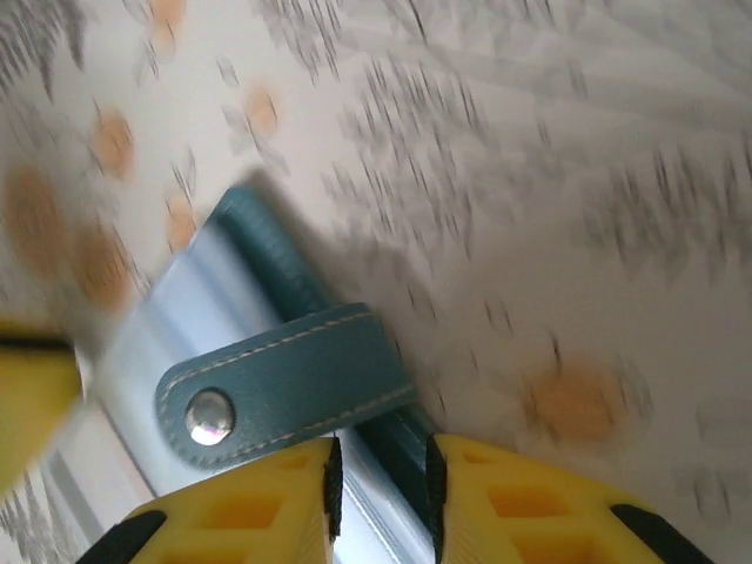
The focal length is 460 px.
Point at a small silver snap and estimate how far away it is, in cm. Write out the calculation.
Pixel: (209, 417)
Edge pixels: (198, 392), (219, 441)
Apparent size = √((219 - 198)² + (441 - 392)²) = 53 px
True size ≈ 1.2 cm
Distance from the camera = focal length · true size / apparent size = 460 · 1.2 / 53 = 10.4 cm
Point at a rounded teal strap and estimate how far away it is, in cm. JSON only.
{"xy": [294, 382], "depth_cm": 9.7}
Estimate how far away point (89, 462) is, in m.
0.17
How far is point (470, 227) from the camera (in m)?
0.09
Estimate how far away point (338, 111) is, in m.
0.10
